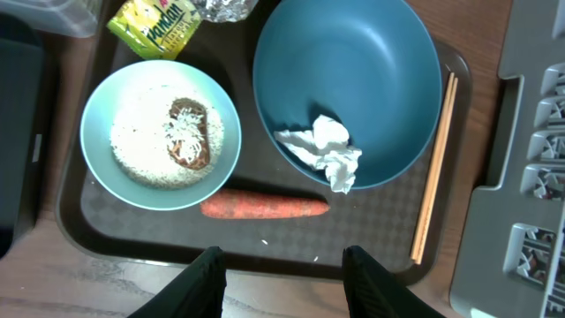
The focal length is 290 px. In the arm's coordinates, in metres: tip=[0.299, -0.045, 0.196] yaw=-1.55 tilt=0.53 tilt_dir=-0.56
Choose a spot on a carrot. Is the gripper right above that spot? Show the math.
Carrot: pixel (234, 204)
Spot straight below the gripper: (224, 191)
Offset right in the image: about 0.008 m
Offset up in the image: about -0.011 m
Image right, in the arm's axes = (cos(yaw), sin(yaw)) = (cos(-1.55), sin(-1.55)) = (0.021, -1.000)
Image up, in the arm's axes = (-sin(yaw), cos(yaw)) = (1.000, 0.021)
Move = offset right * image right + offset up * image up = 0.008 * (0.021, -1.000) + (-0.011) * (1.000, 0.021) = (-0.011, -0.008) m
Goal = tip + move = (0.299, -0.045) + (-0.011, -0.008) = (0.288, -0.053) m
Length of the move = sqrt((-0.011)^2 + (-0.008)^2) = 0.014 m
Lined up (within 0.02 m)? 0.014 < 0.02, so yes
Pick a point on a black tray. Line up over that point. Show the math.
Black tray: pixel (293, 246)
Spot straight below the gripper: (224, 191)
Offset right in the image: about 0.077 m
Offset up in the image: about -0.067 m
Image right, in the arm's axes = (cos(yaw), sin(yaw)) = (cos(-1.55), sin(-1.55)) = (0.021, -1.000)
Image up, in the arm's axes = (-sin(yaw), cos(yaw)) = (1.000, 0.021)
Move = offset right * image right + offset up * image up = 0.077 * (0.021, -1.000) + (-0.067) * (1.000, 0.021) = (-0.065, -0.078) m
Goal = tip + move = (0.299, -0.045) + (-0.065, -0.078) = (0.234, -0.123) m
Length of the move = sqrt((-0.065)^2 + (-0.078)^2) = 0.102 m
Lined up to begin with (within 0.02 m)? 0.102 >= 0.02, so no
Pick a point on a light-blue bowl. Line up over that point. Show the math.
Light-blue bowl: pixel (157, 73)
Spot straight below the gripper: (224, 191)
Offset right in the image: about -0.058 m
Offset up in the image: about 0.102 m
Image right, in the arm's axes = (cos(yaw), sin(yaw)) = (cos(-1.55), sin(-1.55)) = (0.021, -1.000)
Image up, in the arm's axes = (-sin(yaw), cos(yaw)) = (1.000, 0.021)
Move = offset right * image right + offset up * image up = -0.058 * (0.021, -1.000) + 0.102 * (1.000, 0.021) = (0.101, 0.060) m
Goal = tip + move = (0.299, -0.045) + (0.101, 0.060) = (0.400, 0.015) m
Length of the move = sqrt(0.101^2 + 0.060^2) = 0.117 m
Lined up to begin with (within 0.02 m)? 0.117 >= 0.02, so no
